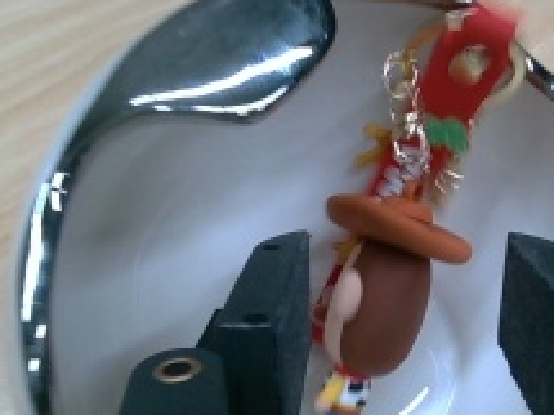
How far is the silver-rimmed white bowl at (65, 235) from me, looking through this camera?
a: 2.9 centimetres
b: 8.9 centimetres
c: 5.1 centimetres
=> b
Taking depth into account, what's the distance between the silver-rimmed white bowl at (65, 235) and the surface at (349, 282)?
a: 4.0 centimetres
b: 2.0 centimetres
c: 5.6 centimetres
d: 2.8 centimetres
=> c
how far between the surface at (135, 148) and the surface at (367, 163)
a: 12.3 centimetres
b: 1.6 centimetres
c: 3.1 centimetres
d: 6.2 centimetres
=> d
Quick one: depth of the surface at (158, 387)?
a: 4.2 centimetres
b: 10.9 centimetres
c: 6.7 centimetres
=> c
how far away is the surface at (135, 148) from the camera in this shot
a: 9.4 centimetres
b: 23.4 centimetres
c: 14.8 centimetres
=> a
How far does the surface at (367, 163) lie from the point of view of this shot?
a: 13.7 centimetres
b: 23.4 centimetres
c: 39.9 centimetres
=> a
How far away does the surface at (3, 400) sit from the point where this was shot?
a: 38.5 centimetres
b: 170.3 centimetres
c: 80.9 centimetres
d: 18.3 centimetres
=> d
